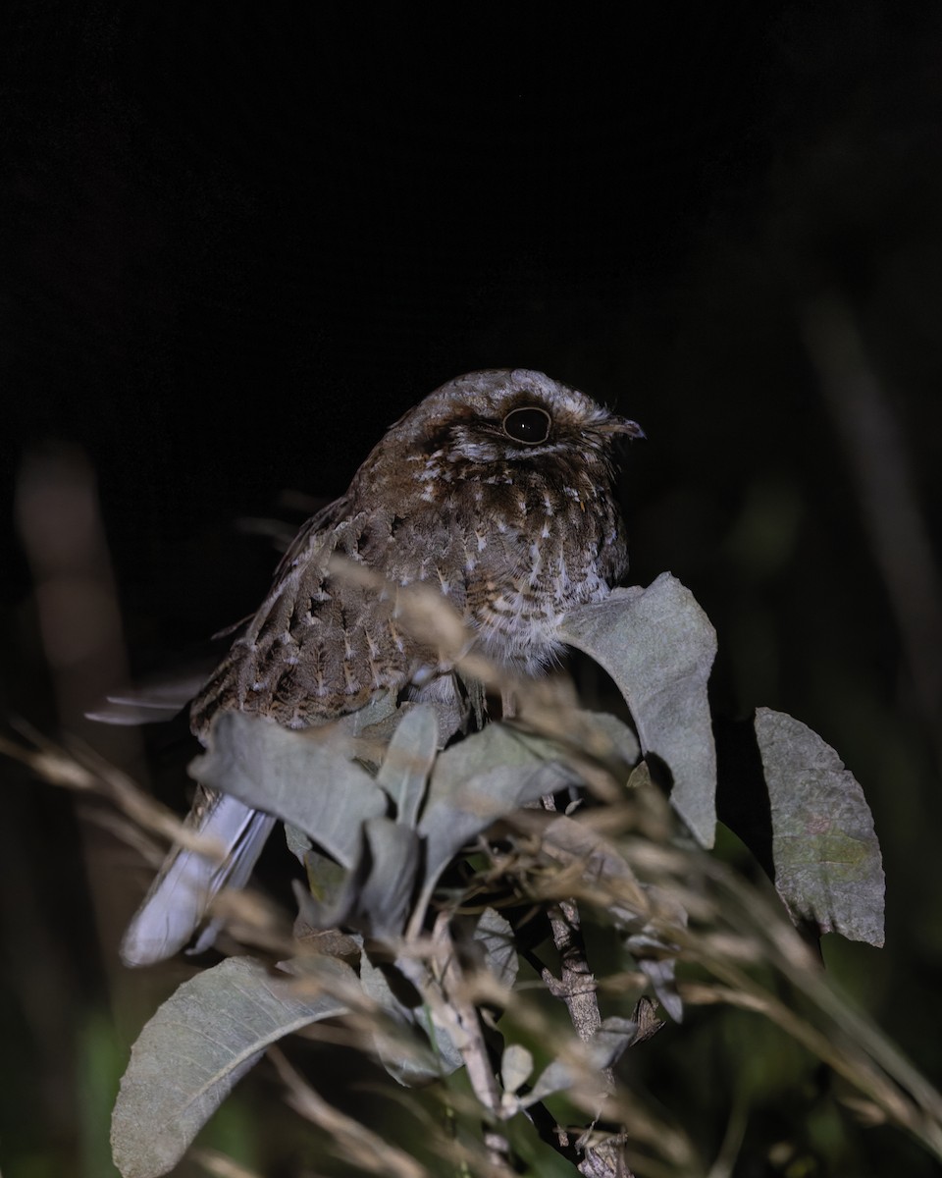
If I drew a straight line from the nightjar near (x=408, y=524) to pixel (x=587, y=66), how long would it be?
[a] 7.8 inches
[b] 13.9 inches
a
which is deeper the nightjar near (x=408, y=524) or pixel (x=86, y=666)
[a] pixel (x=86, y=666)
[b] the nightjar near (x=408, y=524)
a
What's the z-distance of pixel (x=557, y=483) from the camera?
[a] 6.7 inches
[b] 13.3 inches
[c] 3.4 inches
[d] 26.1 inches
b
